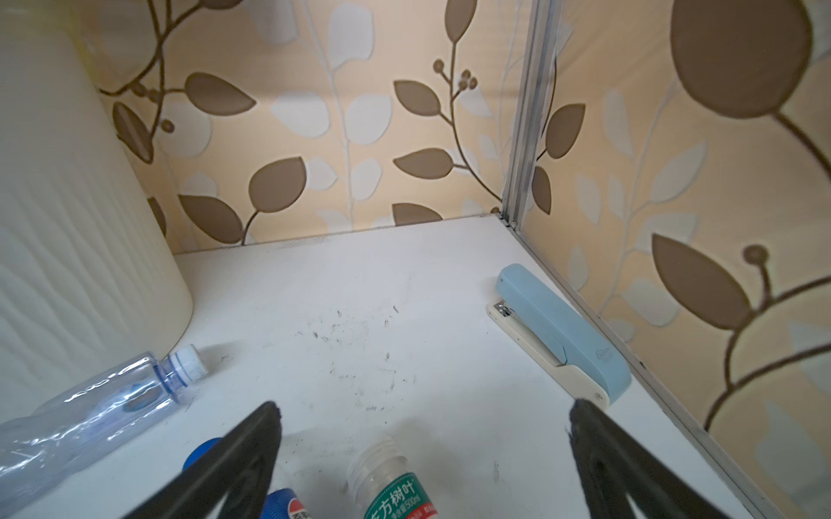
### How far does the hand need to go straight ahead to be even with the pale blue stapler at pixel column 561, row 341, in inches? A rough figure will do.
6 in

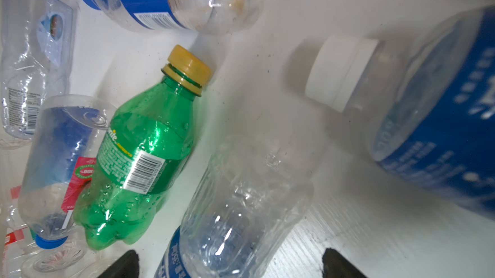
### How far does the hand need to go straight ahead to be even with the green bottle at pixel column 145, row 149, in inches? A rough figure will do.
2 in

